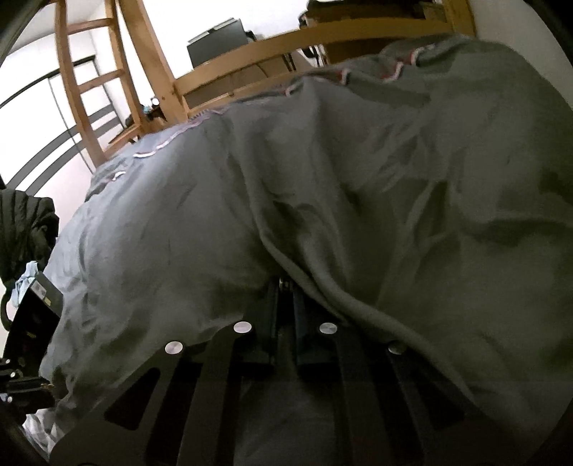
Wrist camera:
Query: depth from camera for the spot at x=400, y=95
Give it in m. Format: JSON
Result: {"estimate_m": 0.209}
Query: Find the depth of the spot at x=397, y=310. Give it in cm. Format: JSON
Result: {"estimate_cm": 8.4}
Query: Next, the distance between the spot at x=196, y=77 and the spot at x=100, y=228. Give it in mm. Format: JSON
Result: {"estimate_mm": 650}
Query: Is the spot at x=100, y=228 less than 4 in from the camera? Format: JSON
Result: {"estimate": false}
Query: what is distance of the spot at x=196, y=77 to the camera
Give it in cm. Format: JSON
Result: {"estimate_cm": 59.2}
